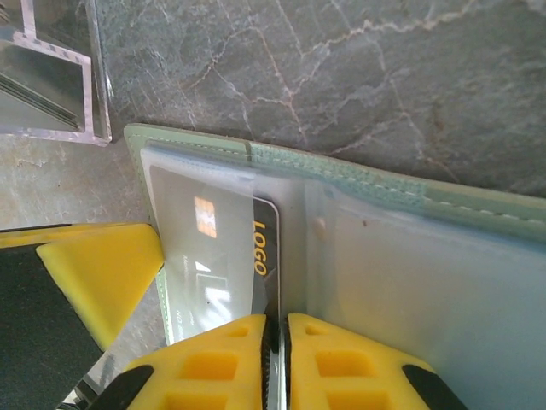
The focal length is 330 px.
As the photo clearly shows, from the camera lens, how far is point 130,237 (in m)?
0.111

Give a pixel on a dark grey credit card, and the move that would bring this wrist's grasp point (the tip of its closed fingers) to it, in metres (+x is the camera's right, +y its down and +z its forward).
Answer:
[263,249], offset (-0.004, -0.023, -0.008)

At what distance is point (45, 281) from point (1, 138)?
8.38 inches

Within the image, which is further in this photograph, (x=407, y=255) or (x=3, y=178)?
(x=3, y=178)

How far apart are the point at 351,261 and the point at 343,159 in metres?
0.022

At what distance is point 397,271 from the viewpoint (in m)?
0.066

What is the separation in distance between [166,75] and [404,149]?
7.1 centimetres

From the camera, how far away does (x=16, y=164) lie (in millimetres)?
236

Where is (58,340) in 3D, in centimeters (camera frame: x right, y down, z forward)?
(-5.9, 3.7, 9.0)

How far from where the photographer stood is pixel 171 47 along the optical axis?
9.0 centimetres

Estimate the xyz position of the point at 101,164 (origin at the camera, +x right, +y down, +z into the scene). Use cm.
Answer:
(-7.7, -1.7, 14.6)

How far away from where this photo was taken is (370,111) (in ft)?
0.206

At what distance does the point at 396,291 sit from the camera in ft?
0.223

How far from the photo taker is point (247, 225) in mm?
86

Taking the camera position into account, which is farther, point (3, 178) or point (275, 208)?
point (3, 178)

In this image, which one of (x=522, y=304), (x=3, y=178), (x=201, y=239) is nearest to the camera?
(x=522, y=304)

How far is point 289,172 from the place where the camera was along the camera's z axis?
76mm
